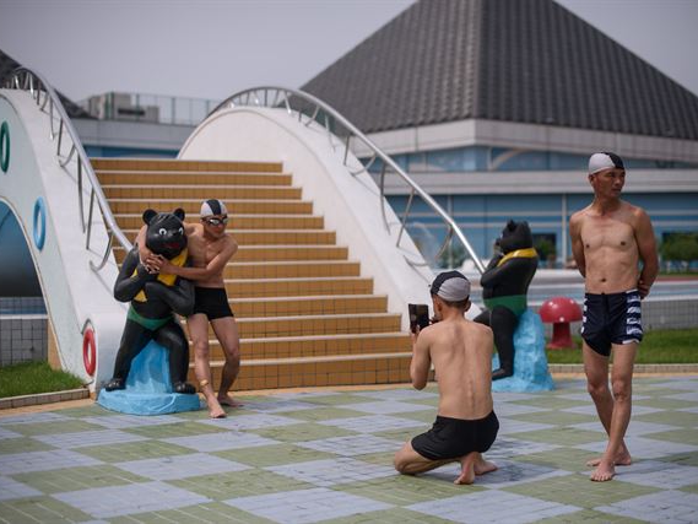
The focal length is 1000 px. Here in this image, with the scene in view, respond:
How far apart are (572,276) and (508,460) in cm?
2304

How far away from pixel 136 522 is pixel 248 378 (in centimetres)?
547

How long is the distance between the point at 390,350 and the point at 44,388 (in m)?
3.99

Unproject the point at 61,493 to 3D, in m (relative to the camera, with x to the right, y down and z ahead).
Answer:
(-1.69, 1.37, 5.92)

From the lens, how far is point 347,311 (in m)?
12.5

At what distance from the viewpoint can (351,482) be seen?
6215 millimetres

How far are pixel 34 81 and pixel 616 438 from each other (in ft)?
41.9

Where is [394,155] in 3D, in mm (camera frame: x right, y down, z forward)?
(2966, -6973, 65544)

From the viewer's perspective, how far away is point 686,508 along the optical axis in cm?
545

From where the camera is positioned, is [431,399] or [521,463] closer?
[521,463]

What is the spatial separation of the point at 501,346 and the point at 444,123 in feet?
171

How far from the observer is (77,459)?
697 centimetres

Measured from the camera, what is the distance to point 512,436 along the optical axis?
7933 millimetres

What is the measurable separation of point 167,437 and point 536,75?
63.4 m

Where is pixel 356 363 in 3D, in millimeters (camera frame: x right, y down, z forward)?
(82, 1137, 11203)

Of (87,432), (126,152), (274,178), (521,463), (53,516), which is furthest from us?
(126,152)

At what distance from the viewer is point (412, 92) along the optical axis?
67972 mm

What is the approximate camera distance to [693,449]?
723 cm

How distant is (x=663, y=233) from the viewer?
53.0 meters

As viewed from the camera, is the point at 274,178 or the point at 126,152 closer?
the point at 274,178

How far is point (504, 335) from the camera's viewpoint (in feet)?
35.3

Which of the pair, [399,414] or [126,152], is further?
[126,152]

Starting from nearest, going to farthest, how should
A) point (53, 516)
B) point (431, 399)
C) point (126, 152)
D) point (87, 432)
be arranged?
1. point (53, 516)
2. point (87, 432)
3. point (431, 399)
4. point (126, 152)
